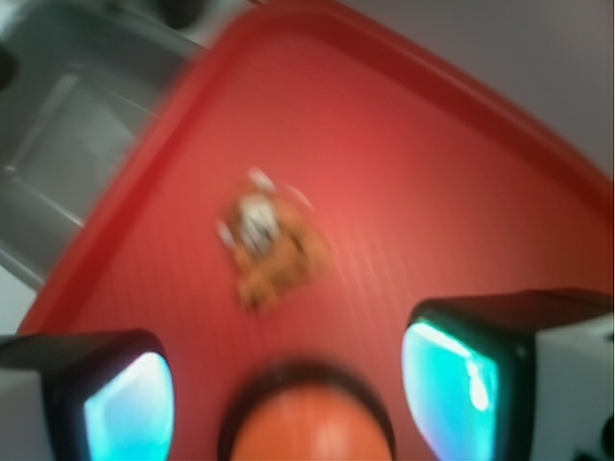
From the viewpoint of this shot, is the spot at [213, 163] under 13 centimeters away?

No.

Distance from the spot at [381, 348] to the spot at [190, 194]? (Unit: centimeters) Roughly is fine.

Looks like 15 centimeters.

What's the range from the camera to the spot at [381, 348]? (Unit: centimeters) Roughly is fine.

Looks like 19 centimeters.

